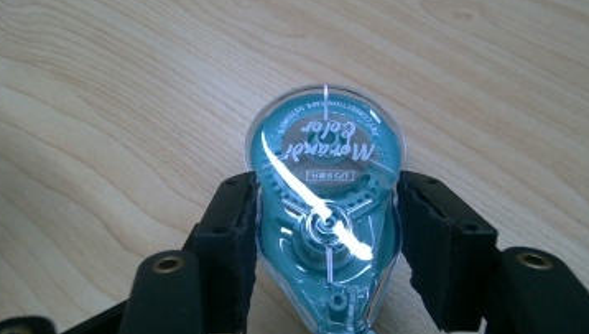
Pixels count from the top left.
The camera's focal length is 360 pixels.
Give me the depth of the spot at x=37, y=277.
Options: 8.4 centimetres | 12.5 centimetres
12.5 centimetres
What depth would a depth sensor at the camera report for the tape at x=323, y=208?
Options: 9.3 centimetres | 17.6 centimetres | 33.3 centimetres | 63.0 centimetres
9.3 centimetres
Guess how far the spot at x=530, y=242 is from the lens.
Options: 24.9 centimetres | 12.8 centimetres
12.8 centimetres
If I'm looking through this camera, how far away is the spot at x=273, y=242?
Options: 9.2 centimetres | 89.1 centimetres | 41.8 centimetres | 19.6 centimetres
9.2 centimetres
